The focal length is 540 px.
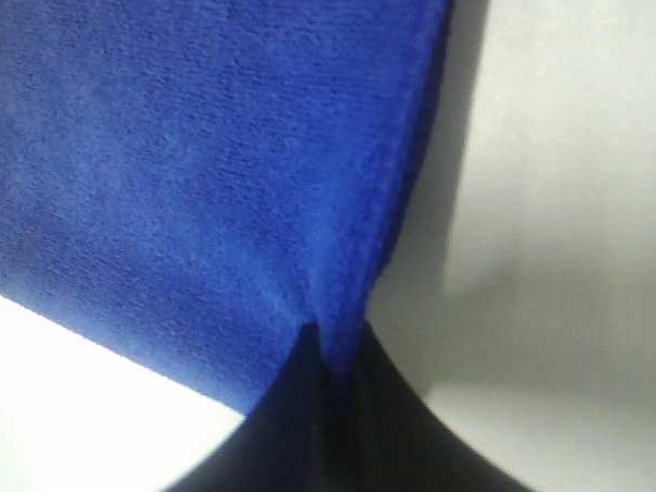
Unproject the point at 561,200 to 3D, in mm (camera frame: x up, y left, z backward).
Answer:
(8, -42, -99)

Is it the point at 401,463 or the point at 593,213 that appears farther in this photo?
the point at 593,213

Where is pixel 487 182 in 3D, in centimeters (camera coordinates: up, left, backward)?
(1.2, -3.1, -10.4)

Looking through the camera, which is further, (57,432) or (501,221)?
(57,432)

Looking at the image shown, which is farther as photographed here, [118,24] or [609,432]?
[118,24]

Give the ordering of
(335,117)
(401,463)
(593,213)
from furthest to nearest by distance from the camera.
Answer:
(335,117) → (593,213) → (401,463)

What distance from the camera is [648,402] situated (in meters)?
0.105

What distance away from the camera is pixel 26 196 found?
0.532 feet

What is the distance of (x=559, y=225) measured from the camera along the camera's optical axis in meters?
0.101

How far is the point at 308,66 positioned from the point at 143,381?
126mm

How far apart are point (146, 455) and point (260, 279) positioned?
0.111m

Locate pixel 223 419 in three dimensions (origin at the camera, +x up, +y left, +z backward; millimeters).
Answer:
(-54, 33, -175)

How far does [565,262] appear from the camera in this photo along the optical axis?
0.102 metres

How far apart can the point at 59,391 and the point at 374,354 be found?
0.172 meters

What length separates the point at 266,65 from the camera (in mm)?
121

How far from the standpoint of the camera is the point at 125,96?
0.140m

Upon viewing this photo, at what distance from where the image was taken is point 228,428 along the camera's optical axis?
17.5cm

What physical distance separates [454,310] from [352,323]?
23mm

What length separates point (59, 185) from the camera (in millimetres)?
157

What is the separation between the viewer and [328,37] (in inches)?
4.46

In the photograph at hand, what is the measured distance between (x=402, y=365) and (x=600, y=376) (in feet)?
0.139

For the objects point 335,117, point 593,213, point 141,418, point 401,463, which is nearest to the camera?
point 401,463

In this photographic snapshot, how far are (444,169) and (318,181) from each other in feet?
0.096
